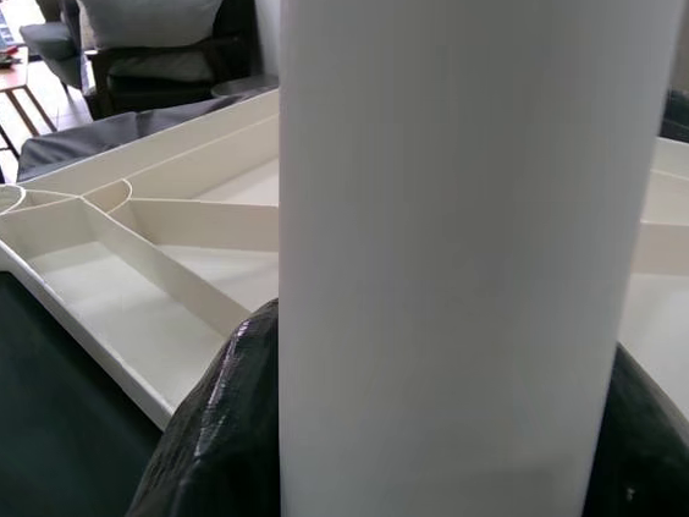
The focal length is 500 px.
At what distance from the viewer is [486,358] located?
53 mm

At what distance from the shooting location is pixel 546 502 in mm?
57

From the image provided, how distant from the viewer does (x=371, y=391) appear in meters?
0.055

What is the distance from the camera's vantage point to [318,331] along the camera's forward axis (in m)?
0.057

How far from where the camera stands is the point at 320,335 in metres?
0.057

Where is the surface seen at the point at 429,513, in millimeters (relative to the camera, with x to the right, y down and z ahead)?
(10, 29, 57)

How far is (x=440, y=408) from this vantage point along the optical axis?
0.054 m

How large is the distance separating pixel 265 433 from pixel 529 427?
3.1cm

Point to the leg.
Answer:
(479, 247)

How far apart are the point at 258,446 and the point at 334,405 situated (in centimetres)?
1.1

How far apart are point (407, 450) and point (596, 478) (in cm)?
2.4

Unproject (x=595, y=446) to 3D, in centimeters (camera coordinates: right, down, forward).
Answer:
(3.1, 2.3, 5.9)

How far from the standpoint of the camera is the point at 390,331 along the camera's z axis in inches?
2.12

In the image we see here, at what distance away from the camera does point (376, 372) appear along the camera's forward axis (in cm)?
5.4
